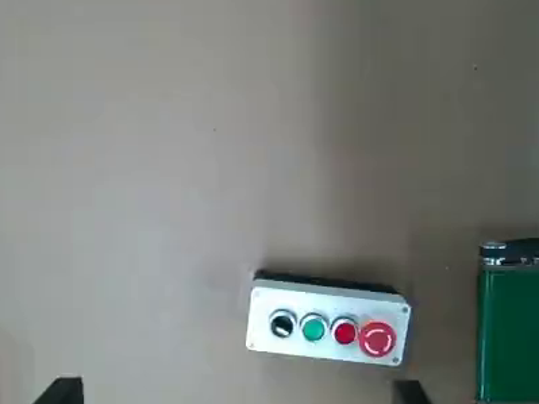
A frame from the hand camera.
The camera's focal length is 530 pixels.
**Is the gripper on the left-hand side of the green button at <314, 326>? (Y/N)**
Y

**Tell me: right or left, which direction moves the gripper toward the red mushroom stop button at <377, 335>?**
Right

